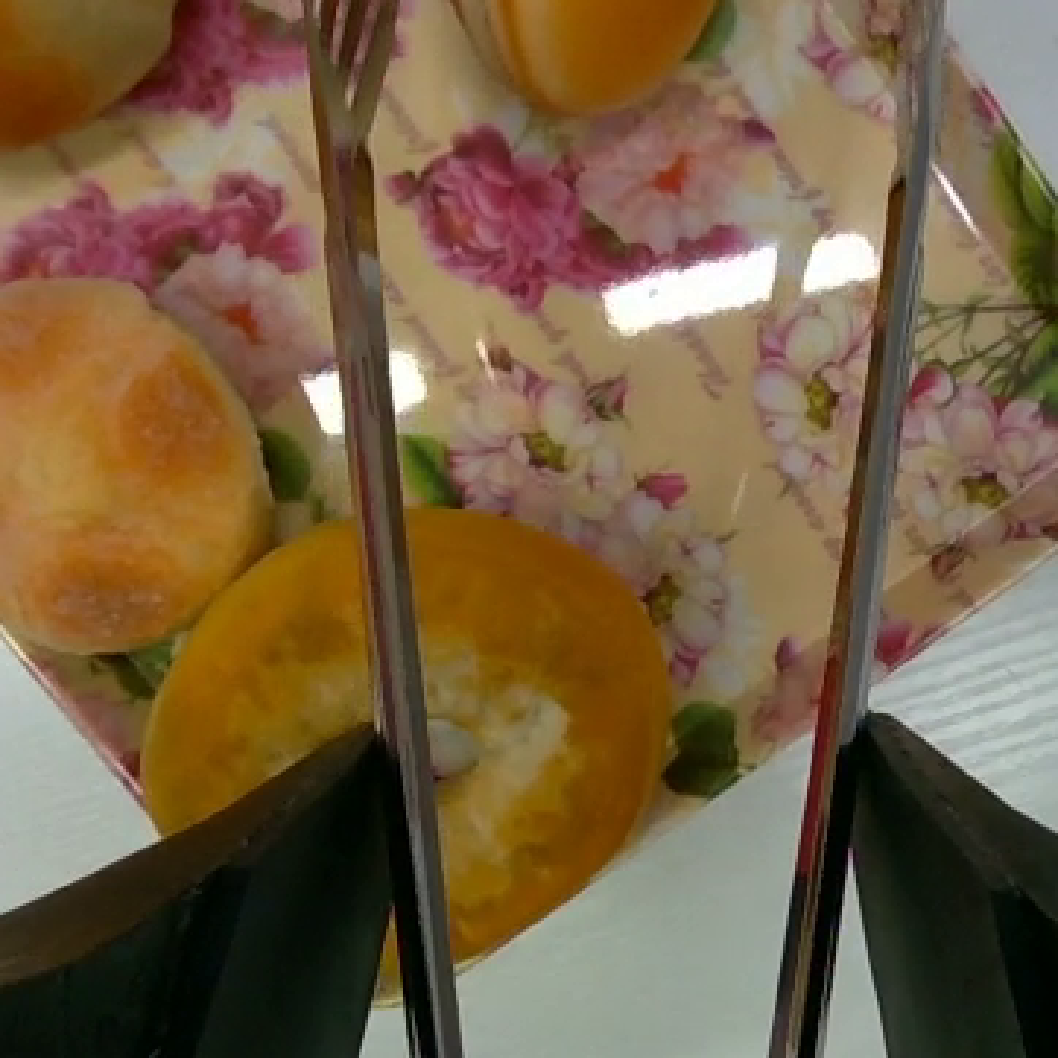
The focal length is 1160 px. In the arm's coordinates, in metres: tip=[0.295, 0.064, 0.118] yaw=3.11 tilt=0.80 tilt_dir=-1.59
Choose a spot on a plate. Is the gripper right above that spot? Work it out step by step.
Plate: pixel (632, 296)
Spot straight below the gripper: (643, 680)
Offset right in the image ≈ -0.002 m
Offset up in the image ≈ 0.072 m
Image right, in the arm's axes = (cos(yaw), sin(yaw)) = (cos(3.11), sin(3.11)) = (-1.000, 0.032)
Image up, in the arm's axes = (-sin(yaw), cos(yaw)) = (-0.032, -1.000)
Move = offset right × image right + offset up × image up = -0.002 × (-1.000, 0.032) + 0.072 × (-0.032, -1.000) = (0.000, -0.072) m
New position = tip + move = (0.295, 0.064) + (0.000, -0.072) = (0.295, -0.008) m
Distance to move = √(0.000² + (-0.072)²) = 0.072 m
Lined up (within 0.02 m)? 0.072 ≥ 0.02, so no
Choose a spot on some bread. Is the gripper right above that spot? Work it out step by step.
Bread: pixel (86, 486)
Spot straight below the gripper: (643, 680)
Offset right in the image ≈ -0.093 m
Offset up in the image ≈ 0.036 m
Image right, in the arm's axes = (cos(yaw), sin(yaw)) = (cos(3.11), sin(3.11)) = (-1.000, 0.032)
Image up, in the arm's axes = (-sin(yaw), cos(yaw)) = (-0.032, -1.000)
Move = offset right × image right + offset up × image up = -0.093 × (-1.000, 0.032) + 0.036 × (-0.032, -1.000) = (0.092, -0.039) m
New position = tip + move = (0.295, 0.064) + (0.092, -0.039) = (0.387, 0.025) m
Distance to move = √(0.092² + (-0.039)²) = 0.100 m
Lined up (within 0.02 m)? 0.100 ≥ 0.02, so no
